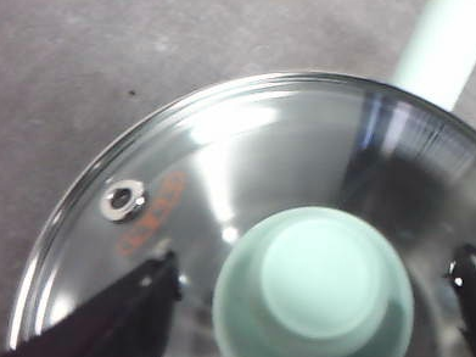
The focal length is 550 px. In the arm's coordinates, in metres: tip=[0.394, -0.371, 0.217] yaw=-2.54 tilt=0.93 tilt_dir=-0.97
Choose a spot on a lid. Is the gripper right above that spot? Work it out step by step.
Lid: at (247, 150)
Where the gripper would land: (321, 265)
Offset right in the image: about -0.023 m
Offset up in the image: about 0.049 m
Image right, in the arm's axes = (cos(yaw), sin(yaw)) = (cos(-2.54), sin(-2.54)) = (-0.824, -0.566)
Image up, in the arm's axes = (-sin(yaw), cos(yaw)) = (0.566, -0.824)
Move = offset right * image right + offset up * image up = -0.023 * (-0.824, -0.566) + 0.049 * (0.566, -0.824) = (0.047, -0.027) m
New position = tip + move = (0.394, -0.371) + (0.047, -0.027) = (0.441, -0.398) m
Distance to move = sqrt(0.047^2 + (-0.027)^2) = 0.054 m
Lined up (within 0.02 m)? 0.054 >= 0.02, so no
